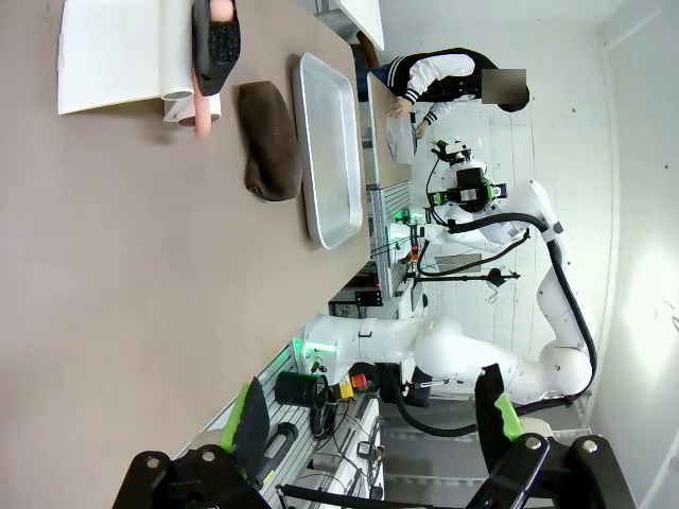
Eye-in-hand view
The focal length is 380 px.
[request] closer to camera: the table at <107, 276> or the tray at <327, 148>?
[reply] Looks like the table.
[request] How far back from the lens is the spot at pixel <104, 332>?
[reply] 275 mm, roughly.
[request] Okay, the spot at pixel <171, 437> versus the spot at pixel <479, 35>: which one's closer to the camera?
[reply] The closer one is the spot at pixel <171, 437>.
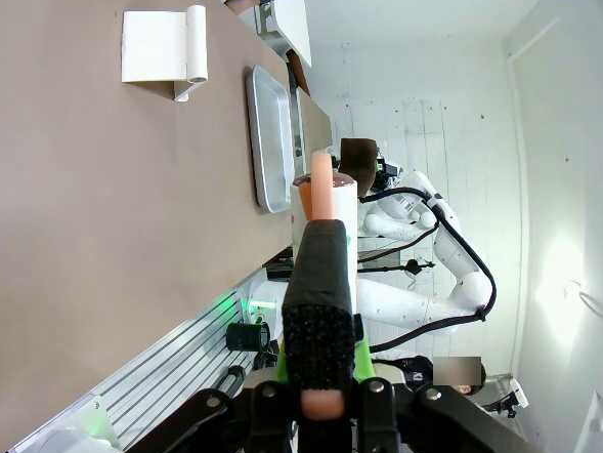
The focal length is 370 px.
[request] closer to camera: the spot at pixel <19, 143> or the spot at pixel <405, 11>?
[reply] Looks like the spot at pixel <19, 143>.
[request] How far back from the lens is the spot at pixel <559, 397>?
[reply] 2462 mm, roughly.
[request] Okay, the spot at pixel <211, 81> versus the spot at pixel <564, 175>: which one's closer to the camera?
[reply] The closer one is the spot at pixel <211, 81>.
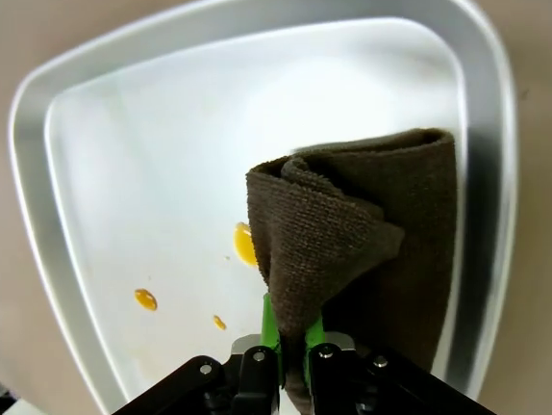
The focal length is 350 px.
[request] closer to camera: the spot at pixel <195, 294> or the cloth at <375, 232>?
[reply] Looks like the cloth at <375, 232>.
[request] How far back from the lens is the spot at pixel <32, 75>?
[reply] 179 mm, roughly.
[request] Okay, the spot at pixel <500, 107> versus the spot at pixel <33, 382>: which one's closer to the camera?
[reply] The closer one is the spot at pixel <500, 107>.
